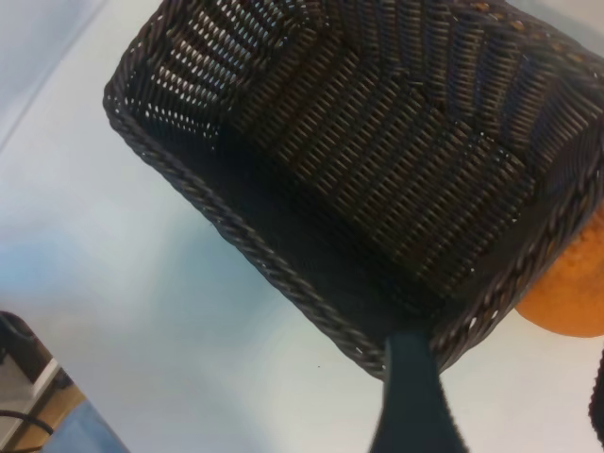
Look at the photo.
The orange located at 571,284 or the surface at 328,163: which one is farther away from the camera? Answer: Looks like the surface at 328,163.
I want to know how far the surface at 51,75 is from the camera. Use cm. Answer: Approximately 55.4 cm.
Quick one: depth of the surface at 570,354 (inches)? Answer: About 12.5 in.
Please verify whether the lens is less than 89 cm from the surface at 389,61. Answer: yes
